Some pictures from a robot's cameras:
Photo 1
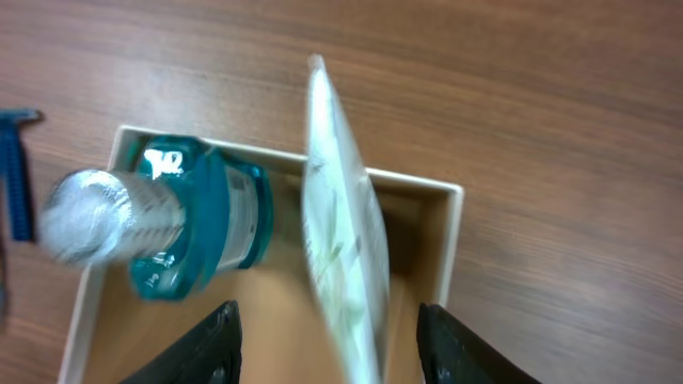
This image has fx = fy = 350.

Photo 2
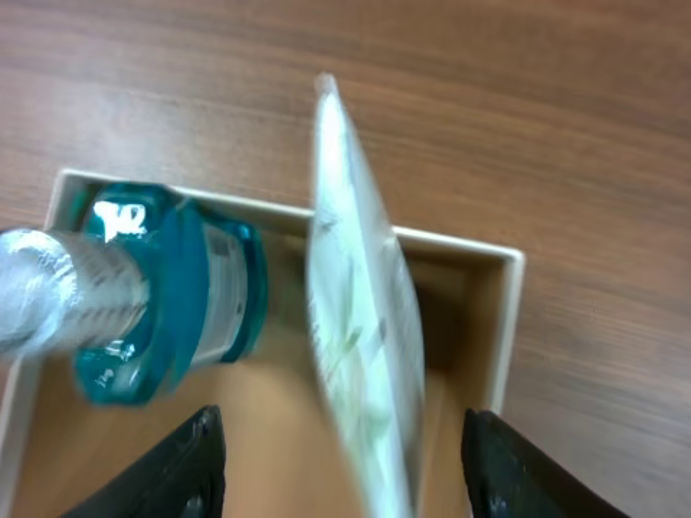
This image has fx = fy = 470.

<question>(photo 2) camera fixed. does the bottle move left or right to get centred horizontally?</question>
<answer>right</answer>
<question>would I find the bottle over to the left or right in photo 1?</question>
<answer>left</answer>
